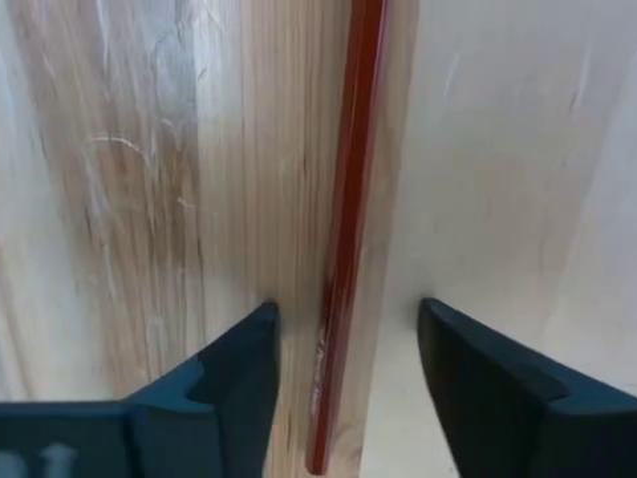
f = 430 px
### Of the surface at 435,298 and the surface at 255,441, which is a longer way from the camera?
the surface at 435,298

### Depth of the thin red pencil at 341,266 from the viewer?
approx. 9.8 cm

### depth of the surface at 7,324 relative to the surface at 227,347, how much more
approx. 2.4 cm

